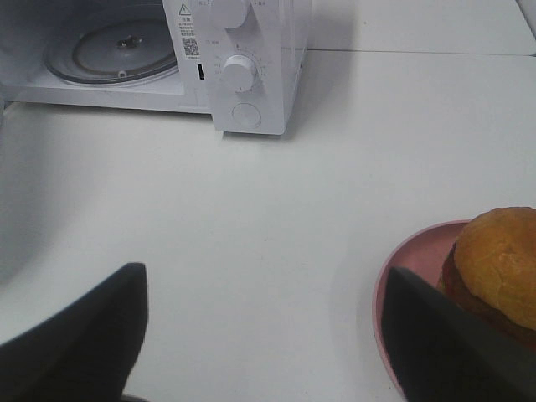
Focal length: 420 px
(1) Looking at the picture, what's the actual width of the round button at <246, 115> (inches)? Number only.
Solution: 1.3
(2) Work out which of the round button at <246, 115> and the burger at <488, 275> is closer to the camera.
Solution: burger
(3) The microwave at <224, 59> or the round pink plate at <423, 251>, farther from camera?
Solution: microwave
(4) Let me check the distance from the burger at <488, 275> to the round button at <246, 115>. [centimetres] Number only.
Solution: 32.7
